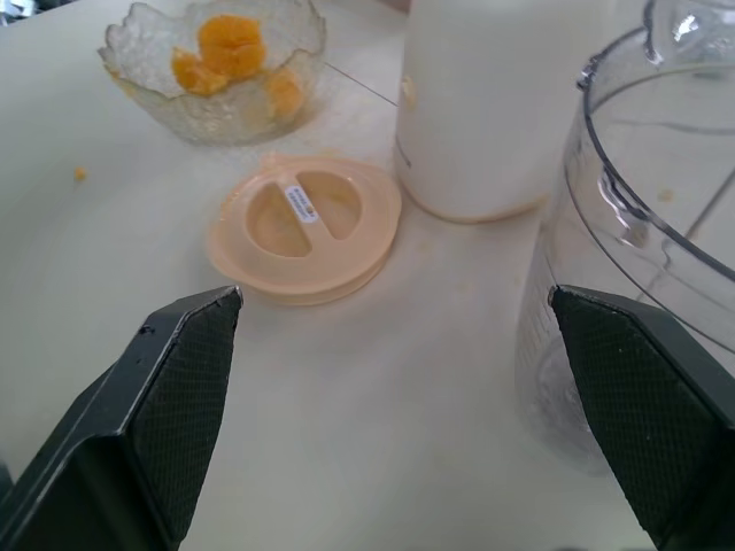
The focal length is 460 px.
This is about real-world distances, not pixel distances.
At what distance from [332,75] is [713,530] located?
0.457 m

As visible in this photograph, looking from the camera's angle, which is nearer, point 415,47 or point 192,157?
point 415,47

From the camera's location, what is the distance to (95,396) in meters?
0.059

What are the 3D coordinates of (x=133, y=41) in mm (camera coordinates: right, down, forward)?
(-202, -206, 396)

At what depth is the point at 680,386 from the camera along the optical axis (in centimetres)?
6.2

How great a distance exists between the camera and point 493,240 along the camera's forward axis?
1.030ft

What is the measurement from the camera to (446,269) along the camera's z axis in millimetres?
303

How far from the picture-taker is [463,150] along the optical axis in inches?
11.02

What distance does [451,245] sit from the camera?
0.314 metres

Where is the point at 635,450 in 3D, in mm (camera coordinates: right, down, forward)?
(44, 28, 72)

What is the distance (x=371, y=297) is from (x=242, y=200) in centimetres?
11.6

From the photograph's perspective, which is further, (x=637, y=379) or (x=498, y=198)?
(x=498, y=198)

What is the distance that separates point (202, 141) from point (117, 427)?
1.250ft

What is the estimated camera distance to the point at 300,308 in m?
0.292

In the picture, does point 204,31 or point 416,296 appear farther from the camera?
point 204,31

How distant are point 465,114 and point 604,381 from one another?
8.46 inches

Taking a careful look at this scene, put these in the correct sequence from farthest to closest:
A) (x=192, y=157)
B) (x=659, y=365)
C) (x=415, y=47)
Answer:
(x=192, y=157) > (x=415, y=47) > (x=659, y=365)

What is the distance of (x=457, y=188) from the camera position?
0.301m

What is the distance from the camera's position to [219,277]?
0.311 m

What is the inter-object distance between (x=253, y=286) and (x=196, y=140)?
7.49 inches

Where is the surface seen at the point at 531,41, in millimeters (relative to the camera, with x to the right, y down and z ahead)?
(86, -118, 228)

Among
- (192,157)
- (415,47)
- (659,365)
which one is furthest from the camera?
(192,157)

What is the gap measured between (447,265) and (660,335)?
9.27 inches
